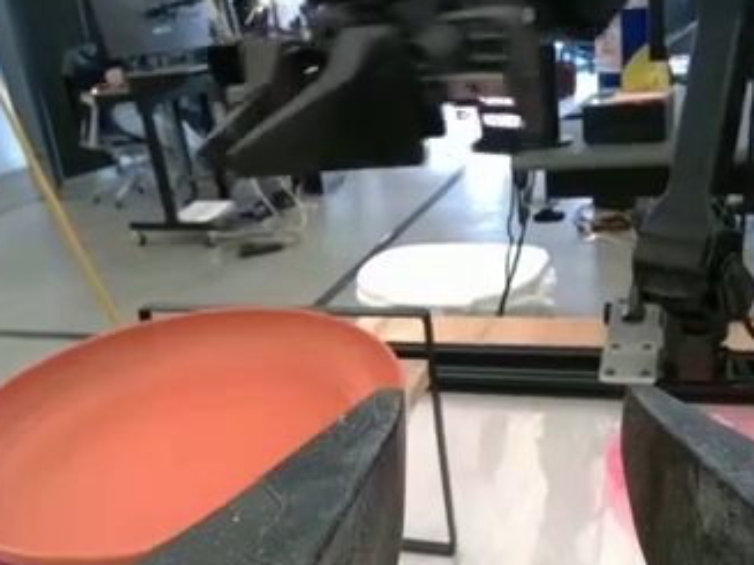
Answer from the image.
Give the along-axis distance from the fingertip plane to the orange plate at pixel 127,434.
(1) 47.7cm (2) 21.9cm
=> (2)
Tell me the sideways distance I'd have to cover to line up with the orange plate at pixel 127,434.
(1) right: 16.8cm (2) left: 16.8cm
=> (2)
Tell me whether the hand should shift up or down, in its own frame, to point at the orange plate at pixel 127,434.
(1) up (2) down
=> (2)
